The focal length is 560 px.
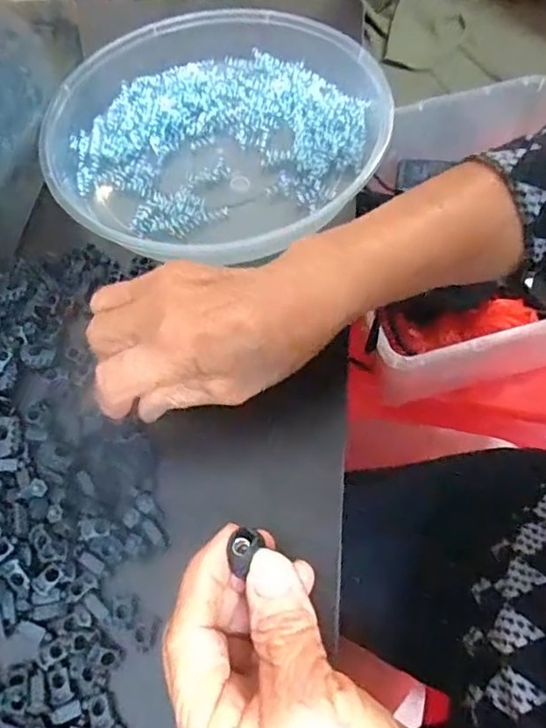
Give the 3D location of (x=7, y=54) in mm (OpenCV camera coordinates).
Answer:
(-179, -209, 351)

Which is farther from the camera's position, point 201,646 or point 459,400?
point 459,400

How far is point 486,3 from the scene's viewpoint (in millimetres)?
688

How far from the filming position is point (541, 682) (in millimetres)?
280

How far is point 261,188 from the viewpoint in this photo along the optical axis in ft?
1.238

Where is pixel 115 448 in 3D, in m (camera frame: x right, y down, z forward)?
(-0.084, 0.044, 0.293)

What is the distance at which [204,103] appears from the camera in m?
0.407

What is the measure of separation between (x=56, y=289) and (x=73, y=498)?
0.444ft

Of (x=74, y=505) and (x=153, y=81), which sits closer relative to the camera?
(x=74, y=505)

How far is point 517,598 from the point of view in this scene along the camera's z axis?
1.025 ft

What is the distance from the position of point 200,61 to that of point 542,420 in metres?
0.474

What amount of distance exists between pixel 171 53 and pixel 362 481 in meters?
0.399

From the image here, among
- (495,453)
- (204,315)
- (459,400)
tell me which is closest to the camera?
(204,315)

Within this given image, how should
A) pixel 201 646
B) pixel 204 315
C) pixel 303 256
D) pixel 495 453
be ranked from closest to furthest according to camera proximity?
pixel 201 646, pixel 204 315, pixel 303 256, pixel 495 453

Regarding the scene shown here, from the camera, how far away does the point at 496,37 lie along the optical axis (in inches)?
28.51

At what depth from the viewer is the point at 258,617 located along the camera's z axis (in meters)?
0.209

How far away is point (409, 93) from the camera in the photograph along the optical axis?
29.25 inches

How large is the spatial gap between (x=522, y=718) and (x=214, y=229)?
31.2 cm

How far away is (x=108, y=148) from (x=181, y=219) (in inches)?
3.66

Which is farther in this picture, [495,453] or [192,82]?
[495,453]

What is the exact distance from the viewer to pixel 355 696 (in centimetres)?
18.6

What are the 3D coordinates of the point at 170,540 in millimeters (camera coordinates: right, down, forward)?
(-52, 87, 281)

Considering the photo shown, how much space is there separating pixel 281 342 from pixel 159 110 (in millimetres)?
253
